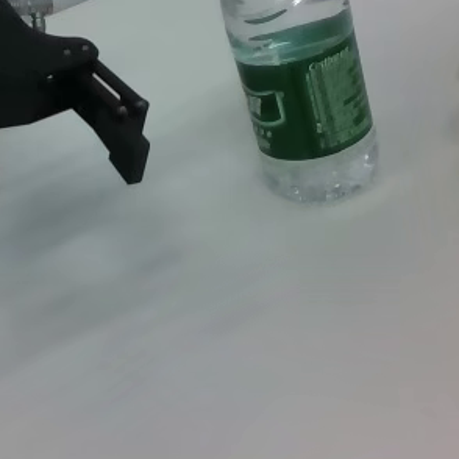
Measured side to side, is the green label near (311,102) larger than 10 cm? Format: JSON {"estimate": false}
